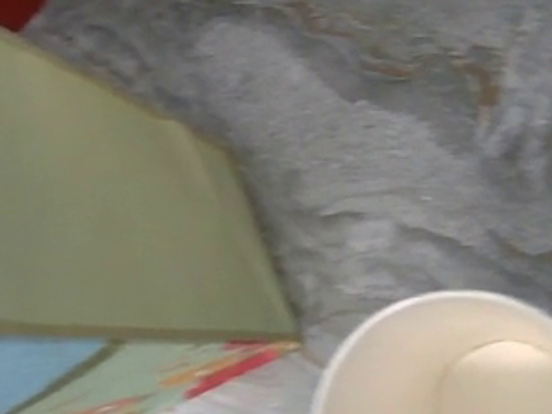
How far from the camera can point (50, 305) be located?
0.19 meters

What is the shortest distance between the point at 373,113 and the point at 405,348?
5.67 inches

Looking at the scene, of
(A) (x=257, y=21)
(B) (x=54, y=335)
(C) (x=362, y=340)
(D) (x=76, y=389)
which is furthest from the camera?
(A) (x=257, y=21)

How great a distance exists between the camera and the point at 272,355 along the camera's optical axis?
1.098ft

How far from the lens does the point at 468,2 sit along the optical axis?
13.18 inches

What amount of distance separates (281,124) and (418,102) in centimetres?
7.1

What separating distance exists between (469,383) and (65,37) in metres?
0.31

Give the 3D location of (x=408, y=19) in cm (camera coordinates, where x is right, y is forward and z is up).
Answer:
(6.4, 34.6, 9.0)

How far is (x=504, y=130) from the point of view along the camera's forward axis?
31.7cm

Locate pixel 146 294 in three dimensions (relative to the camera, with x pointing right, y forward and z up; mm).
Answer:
(-42, 236, -29)

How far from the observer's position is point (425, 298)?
0.21 meters

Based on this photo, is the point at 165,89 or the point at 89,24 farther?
the point at 89,24

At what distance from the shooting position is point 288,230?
0.35m

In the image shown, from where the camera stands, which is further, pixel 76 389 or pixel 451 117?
pixel 451 117

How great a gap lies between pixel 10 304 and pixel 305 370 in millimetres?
185

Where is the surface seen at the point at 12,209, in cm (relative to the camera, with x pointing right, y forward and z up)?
(-7.1, 19.7, -0.1)

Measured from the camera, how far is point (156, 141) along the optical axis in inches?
11.70

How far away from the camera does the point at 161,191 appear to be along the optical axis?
279 mm

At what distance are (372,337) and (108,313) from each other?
79mm

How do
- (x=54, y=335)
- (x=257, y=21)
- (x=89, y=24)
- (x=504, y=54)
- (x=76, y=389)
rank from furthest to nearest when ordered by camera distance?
(x=89, y=24) > (x=257, y=21) > (x=504, y=54) > (x=76, y=389) > (x=54, y=335)

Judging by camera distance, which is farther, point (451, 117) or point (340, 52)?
point (340, 52)

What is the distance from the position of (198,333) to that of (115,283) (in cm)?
4.5

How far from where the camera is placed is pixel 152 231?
0.26 metres
